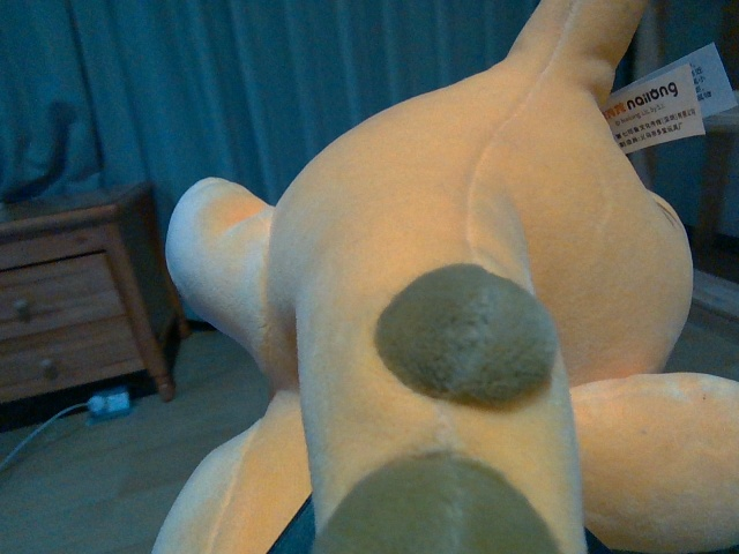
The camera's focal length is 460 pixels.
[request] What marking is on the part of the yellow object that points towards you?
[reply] It has dark, greenish-grey rounded fuzzy patches.
[request] Which object has the greater depth, point column 701, row 471 or the wooden drawer cabinet at pixel column 75, row 294? Return JSON.
[reply] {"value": "wooden drawer cabinet at pixel column 75, row 294"}
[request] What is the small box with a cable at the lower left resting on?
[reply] The floor
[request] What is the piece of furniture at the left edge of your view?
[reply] It is a wooden cabinet with drawers.
[request] From where the camera is, is point column 370, row 379 the more distant one compared to point column 597, row 216? Return JSON.
[reply] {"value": false}
